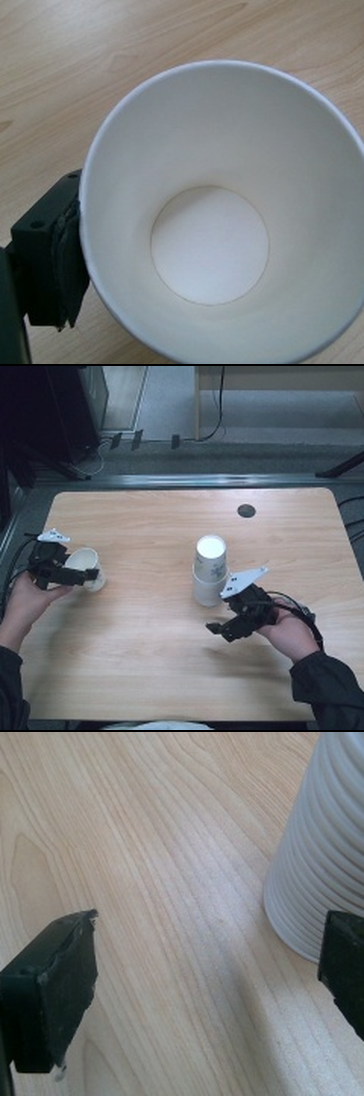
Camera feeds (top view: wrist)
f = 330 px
<question>What's the z-distance of point (62, 47) from the camera (inches)? No need to be exact.</question>
<answer>8 inches</answer>
<question>Estimate the true distance between point (64, 211) and point (346, 164). [inches] No need to be exact.</question>
<answer>3 inches</answer>
<question>Could you work out the distance between point (72, 293) and point (28, 64) (inches)? No need to be exact.</question>
<answer>7 inches</answer>
<question>What's the z-distance of point (28, 64) from the camera (inches)? No need to be exact.</question>
<answer>8 inches</answer>
<question>distance camera point (346, 164)
[inches] No need to be exact.</question>
<answer>3 inches</answer>
<question>Under 5.9 inches from the camera, point (64, 211)? (Y/N)</question>
<answer>Y</answer>
<question>I need to know which is nearer the camera, point (72, 293) or point (291, 45).</question>
<answer>Point (72, 293)</answer>
<question>Range to point (208, 14) (inches)? No need to be exact.</question>
<answer>9 inches</answer>
